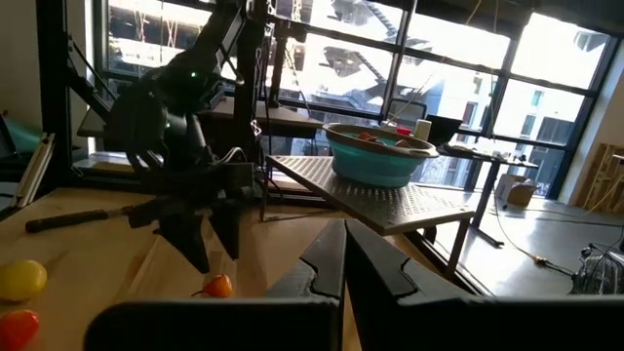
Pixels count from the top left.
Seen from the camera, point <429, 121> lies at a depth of 2.5 m.
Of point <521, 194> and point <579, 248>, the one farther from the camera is point <521, 194>.
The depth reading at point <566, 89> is 4.1 m.
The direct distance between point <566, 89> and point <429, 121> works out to 2.9 m.
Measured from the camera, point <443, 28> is 3.6 m away.
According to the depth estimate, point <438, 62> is 3.6 m from the camera.
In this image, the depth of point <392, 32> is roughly 3.5 m.
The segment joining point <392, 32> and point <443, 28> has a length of 0.6 m.
